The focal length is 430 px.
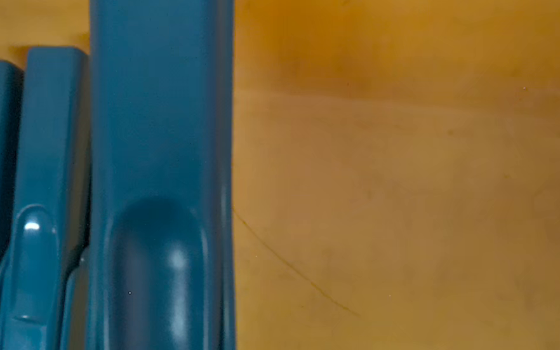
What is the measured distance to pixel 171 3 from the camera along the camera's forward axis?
3.01 inches

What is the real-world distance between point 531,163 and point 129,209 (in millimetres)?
147

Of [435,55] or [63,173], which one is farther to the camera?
[435,55]

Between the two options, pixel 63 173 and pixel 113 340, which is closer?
pixel 113 340

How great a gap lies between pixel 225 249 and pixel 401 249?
0.102 metres

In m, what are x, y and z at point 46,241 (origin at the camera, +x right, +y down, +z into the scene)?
(-0.077, 0.019, 0.126)

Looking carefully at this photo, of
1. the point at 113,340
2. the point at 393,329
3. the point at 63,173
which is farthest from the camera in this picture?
the point at 393,329

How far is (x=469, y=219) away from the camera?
16.8cm

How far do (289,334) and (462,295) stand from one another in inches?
2.35

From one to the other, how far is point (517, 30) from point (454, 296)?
0.078 meters

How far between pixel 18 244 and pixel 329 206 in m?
0.111

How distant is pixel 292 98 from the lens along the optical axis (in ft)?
0.559

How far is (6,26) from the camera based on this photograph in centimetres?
15.2

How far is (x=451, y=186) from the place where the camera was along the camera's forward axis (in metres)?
0.169

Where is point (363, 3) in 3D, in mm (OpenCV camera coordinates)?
(21, -44, 142)

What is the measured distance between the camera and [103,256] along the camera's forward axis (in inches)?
2.80

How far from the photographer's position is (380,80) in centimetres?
17.0

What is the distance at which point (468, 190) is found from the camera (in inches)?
6.66

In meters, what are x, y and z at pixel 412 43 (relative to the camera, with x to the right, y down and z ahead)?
(0.038, -0.037, 0.157)

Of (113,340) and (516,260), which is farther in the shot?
(516,260)

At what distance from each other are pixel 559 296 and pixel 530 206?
3.0 centimetres

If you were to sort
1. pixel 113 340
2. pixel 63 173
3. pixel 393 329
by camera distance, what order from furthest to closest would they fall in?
pixel 393 329, pixel 63 173, pixel 113 340

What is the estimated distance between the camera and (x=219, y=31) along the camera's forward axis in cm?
7.9
